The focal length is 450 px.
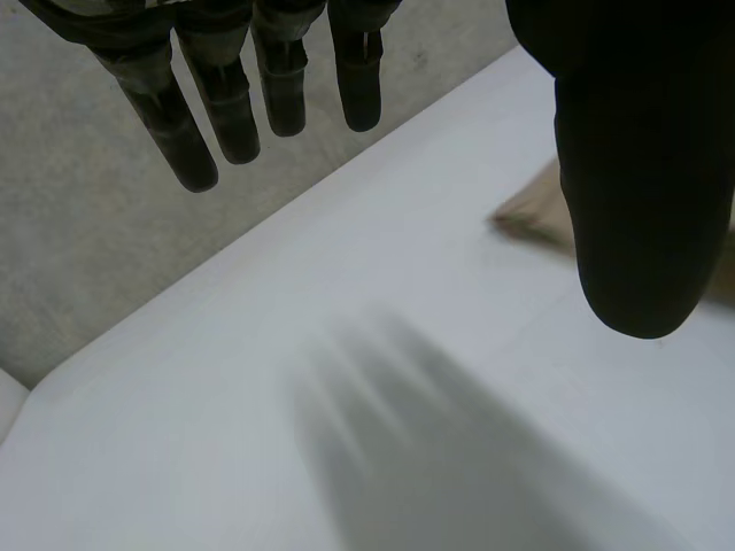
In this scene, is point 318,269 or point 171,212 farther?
point 171,212

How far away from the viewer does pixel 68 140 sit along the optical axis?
0.588 metres

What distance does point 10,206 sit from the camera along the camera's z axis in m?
0.584

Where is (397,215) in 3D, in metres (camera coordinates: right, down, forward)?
(0.030, -0.065, 0.458)

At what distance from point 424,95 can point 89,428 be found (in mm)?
673

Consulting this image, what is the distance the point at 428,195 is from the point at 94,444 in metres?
0.394

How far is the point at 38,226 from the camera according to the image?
602mm

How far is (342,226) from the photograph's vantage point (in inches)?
20.09

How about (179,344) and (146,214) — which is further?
(146,214)

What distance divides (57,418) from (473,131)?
1.907ft

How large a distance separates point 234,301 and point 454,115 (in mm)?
402

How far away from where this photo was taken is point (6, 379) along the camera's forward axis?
614 millimetres

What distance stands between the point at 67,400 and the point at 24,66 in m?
0.411

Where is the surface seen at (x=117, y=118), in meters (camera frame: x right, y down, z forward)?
(-0.338, -0.217, 0.602)

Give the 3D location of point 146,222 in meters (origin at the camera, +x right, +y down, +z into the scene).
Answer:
(-0.323, -0.083, 0.653)

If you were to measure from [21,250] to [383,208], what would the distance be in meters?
0.498

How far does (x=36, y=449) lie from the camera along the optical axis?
469mm

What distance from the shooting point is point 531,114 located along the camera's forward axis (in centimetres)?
49.1

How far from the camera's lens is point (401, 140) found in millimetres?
677

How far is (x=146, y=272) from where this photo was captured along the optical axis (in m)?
0.673
